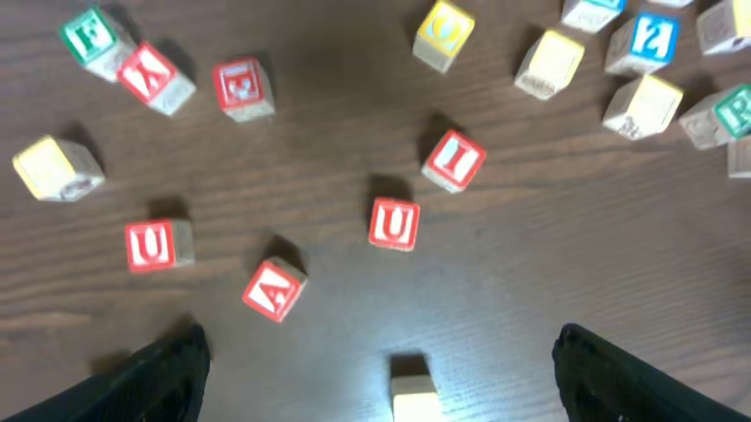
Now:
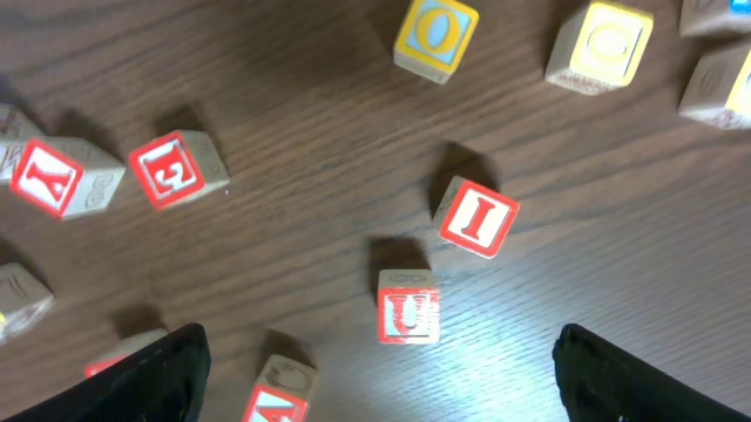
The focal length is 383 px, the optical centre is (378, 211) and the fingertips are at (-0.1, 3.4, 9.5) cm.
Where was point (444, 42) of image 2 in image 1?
[450, 36]
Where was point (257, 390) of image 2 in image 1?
[262, 268]
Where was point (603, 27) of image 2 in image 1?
[552, 47]
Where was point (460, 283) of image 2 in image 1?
[434, 222]
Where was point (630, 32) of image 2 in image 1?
[569, 54]
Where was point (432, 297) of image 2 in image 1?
[414, 213]
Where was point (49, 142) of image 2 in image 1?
[155, 49]
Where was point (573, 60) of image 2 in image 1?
[531, 65]
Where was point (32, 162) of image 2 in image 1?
[139, 59]
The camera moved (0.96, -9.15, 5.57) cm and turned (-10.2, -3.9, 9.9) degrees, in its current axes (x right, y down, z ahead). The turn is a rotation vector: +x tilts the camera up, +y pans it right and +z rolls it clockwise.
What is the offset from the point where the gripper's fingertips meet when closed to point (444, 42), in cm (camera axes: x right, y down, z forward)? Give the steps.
Match in image 1: (450, 36)
Lens distortion: small
With the camera's turn undone = (450, 36) rotated by (10.2, 3.9, -9.9) degrees = (445, -72)
Shift in y = -72 - 42 = -114 px
Pixels from centre = -72 - 211 = -283 px
Depth = (focal length * move down - pixels from centre * move ahead) / shift = (383 * (-9.15) - (-283) * 5.57) / (-114) = (-3504.45 - (-1576.31)) / (-114) = -1928.14 / (-114) = 16.9 cm
Right of the camera = (x - centre x) * depth / focal length = (444 - 378) * 16.9 / 383 = 2.9 cm
Down from the camera = (y - centre y) * depth / focal length = (42 - 211) * 16.9 / 383 = -7.5 cm
From the fingertips = (right, down, depth) - fingertips = (2.9, -7.5, 16.9) - (-0.1, 3.4, 9.5) = (3.0, -10.9, 7.4) cm
Would closing now pinch that exact spot? no
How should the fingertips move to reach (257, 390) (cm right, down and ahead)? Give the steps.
Match in image 1: (262, 268)
Lens distortion: small
With the camera's turn undone = (262, 268) rotated by (10.2, 3.9, -9.9) degrees = (297, 216)
Shift in y = 216 - 390 = -174 px
Pixels from centre = 216 - 211 = 5 px
Depth = (focal length * move down - pixels from centre * move ahead) / shift = (383 * (-9.15) - 5 * 5.57) / (-174) = (-3504.45 - 27.85) / (-174) = -3532.3 / (-174) = 20.3 cm
Right of the camera = (x - centre x) * depth / focal length = (257 - 378) * 20.3 / 383 = -6.4 cm
Down from the camera = (y - centre y) * depth / focal length = (390 - 211) * 20.3 / 383 = 9.5 cm
From the fingertips = (right, down, depth) - fingertips = (-6.4, 9.5, 20.3) - (-0.1, 3.4, 9.5) = (-6.3, 6.1, 10.8) cm
Would closing now pinch that exact spot? no
